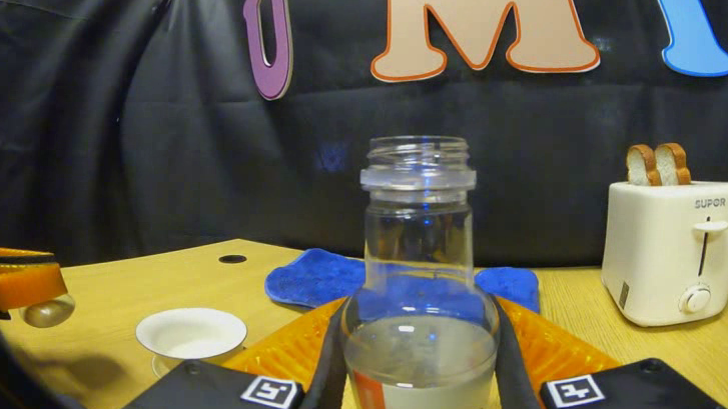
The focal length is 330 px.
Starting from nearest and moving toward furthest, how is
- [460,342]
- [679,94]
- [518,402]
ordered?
1. [518,402]
2. [460,342]
3. [679,94]

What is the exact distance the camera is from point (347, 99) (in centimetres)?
50.9

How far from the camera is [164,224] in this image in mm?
707

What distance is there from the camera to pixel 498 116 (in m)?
0.405

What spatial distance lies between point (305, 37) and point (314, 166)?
10.99 inches

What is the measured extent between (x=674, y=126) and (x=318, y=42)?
0.623 meters

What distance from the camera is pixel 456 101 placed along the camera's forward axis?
1.400 ft

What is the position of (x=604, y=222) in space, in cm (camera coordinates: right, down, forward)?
(34.8, 4.3, 37.4)

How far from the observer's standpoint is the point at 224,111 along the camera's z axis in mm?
655

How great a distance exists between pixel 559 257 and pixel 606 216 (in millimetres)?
104

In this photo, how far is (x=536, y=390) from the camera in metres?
0.069

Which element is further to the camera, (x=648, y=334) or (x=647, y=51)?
(x=647, y=51)

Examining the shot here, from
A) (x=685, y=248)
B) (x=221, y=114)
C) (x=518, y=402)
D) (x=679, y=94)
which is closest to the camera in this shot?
(x=518, y=402)

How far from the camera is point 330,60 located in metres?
0.507

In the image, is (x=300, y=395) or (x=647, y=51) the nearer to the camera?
(x=300, y=395)

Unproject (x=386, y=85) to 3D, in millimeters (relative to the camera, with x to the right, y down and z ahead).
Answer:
(30, -211, 469)

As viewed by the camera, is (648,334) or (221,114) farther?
(221,114)

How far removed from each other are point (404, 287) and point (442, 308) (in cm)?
1.5

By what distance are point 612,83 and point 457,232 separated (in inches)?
16.94

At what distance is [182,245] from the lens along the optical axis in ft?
2.381

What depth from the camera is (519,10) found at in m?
0.341

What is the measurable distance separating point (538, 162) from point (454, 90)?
0.172 m

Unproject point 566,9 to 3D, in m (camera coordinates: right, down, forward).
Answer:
(0.284, -0.321, 0.312)
